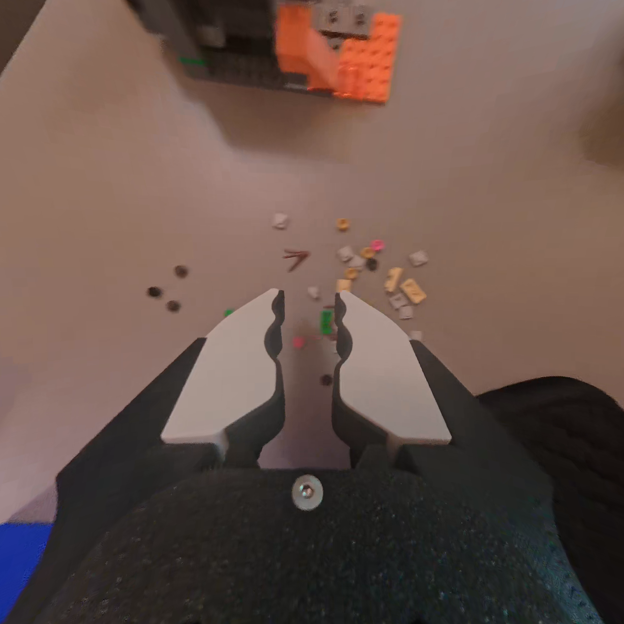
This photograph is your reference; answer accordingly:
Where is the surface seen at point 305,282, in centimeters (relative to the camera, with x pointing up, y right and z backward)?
(2.0, -0.5, -18.2)

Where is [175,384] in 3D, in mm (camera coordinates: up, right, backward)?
(-21, -39, -75)

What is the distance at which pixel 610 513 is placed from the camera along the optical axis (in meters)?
0.165

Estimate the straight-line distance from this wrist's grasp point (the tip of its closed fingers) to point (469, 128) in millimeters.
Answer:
150

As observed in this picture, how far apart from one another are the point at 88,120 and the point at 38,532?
304 millimetres

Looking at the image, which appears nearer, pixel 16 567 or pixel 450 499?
pixel 450 499

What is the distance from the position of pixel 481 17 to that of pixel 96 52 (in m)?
0.247

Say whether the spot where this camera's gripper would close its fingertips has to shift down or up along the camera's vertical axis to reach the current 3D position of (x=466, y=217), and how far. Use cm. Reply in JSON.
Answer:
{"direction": "up", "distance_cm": 5.3}

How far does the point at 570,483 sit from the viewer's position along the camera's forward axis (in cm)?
16.5

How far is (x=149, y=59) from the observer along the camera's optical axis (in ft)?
0.565

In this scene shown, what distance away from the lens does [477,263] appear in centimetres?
17.5

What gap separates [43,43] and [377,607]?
0.321m

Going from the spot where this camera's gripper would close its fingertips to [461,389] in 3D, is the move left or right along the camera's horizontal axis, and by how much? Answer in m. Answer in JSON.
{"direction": "right", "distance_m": 0.045}

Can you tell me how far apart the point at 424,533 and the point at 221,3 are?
24.2 centimetres

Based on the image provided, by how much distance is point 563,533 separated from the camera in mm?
168

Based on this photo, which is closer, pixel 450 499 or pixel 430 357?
pixel 450 499

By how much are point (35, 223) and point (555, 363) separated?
37.6 cm

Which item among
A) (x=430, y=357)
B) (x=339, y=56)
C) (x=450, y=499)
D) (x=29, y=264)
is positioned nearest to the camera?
(x=450, y=499)

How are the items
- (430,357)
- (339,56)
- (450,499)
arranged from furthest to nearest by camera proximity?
(339,56) > (430,357) > (450,499)

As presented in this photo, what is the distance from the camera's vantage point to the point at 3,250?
190 mm

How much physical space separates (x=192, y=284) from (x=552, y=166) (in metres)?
0.250

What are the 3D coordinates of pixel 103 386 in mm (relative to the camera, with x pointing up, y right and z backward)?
(-56, -156, -196)

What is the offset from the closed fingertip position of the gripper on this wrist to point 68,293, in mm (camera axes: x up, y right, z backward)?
(4, -176, -47)

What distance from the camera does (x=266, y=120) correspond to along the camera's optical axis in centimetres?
17.3

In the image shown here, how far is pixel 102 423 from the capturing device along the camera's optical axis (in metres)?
0.199

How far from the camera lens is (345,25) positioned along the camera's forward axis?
0.519ft

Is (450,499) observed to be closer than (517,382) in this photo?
Yes
